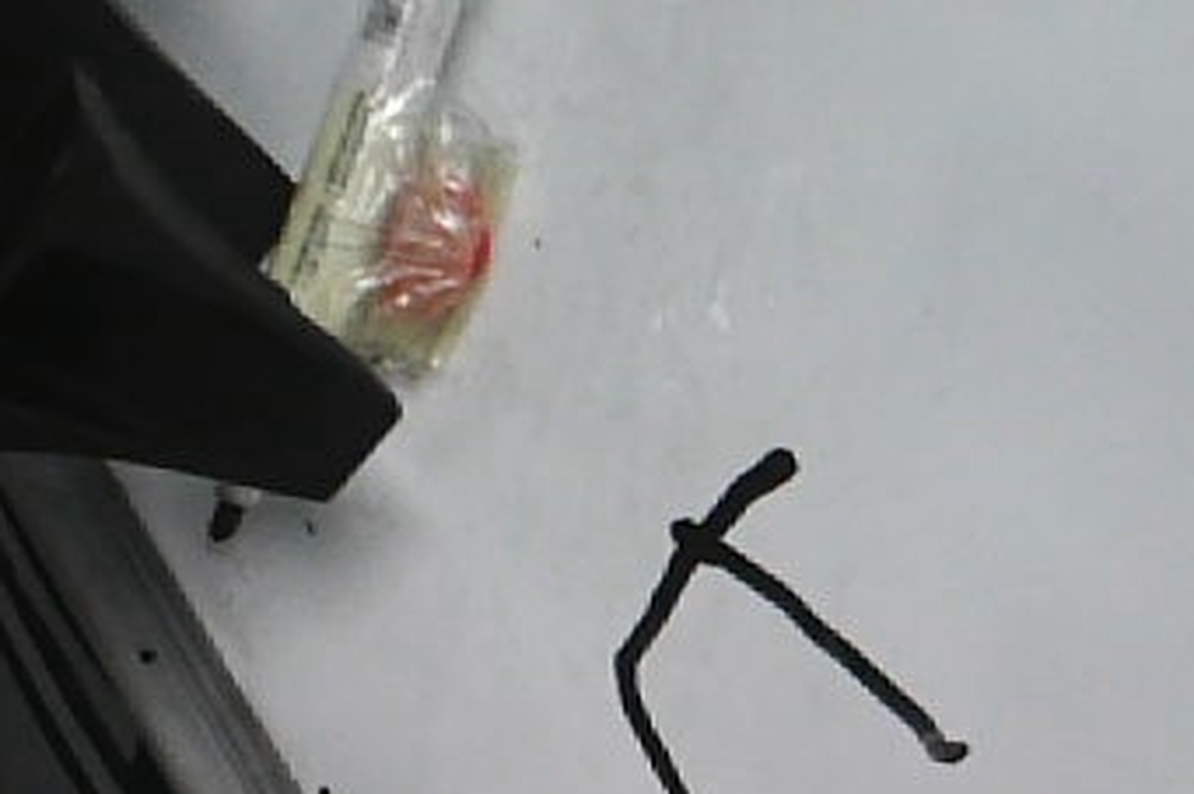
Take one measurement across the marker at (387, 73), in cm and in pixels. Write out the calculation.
Physical size ≈ 1.7 cm
Edges: (348, 59), (431, 89)
Apparent size = √((431 − 348)² + (89 − 59)²) = 88 px
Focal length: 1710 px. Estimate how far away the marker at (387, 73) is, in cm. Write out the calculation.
Depth = focal length × physical size / apparent size = 1710 × 1.7 / 88 = 33.0 cm
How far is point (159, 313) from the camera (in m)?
0.229
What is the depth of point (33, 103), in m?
0.216
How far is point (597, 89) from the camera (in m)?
0.308
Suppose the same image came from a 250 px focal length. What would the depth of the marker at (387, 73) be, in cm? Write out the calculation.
Depth = focal length × physical size / apparent size = 250 × 1.7 / 88 = 4.8 cm
